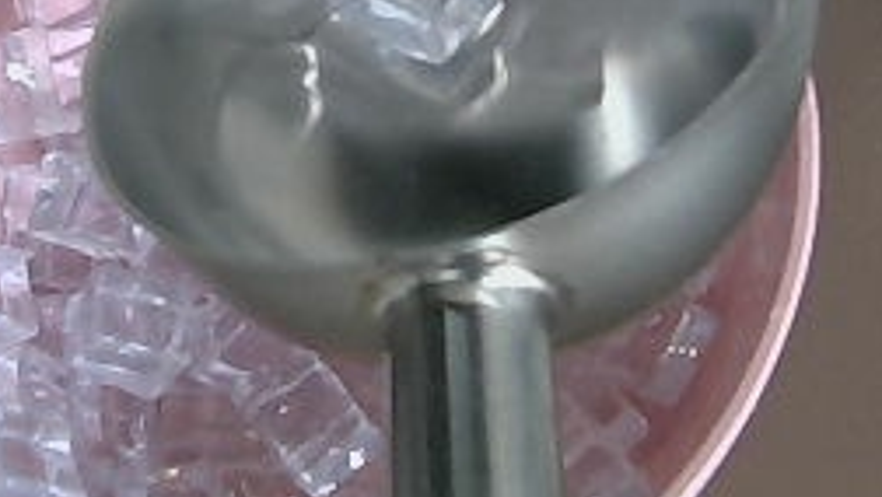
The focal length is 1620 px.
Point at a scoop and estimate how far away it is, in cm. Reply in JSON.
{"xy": [463, 225], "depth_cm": 13.2}
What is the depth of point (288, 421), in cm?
33.8
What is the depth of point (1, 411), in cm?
32.9
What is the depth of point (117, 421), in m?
0.346
